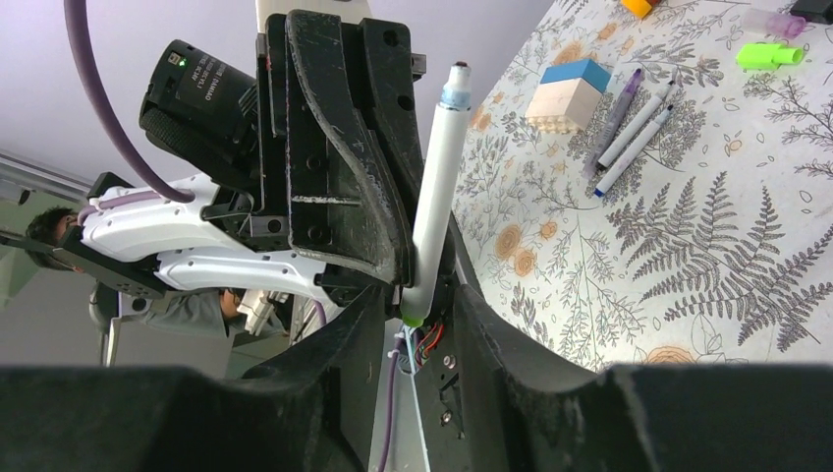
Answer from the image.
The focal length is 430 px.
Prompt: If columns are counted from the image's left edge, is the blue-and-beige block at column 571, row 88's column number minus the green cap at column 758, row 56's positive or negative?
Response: negative

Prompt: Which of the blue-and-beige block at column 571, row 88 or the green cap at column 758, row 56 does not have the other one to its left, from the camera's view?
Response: the blue-and-beige block

